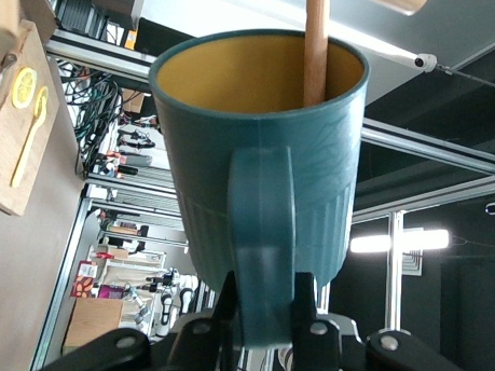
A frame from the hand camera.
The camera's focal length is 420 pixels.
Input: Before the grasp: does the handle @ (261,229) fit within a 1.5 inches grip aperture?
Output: yes
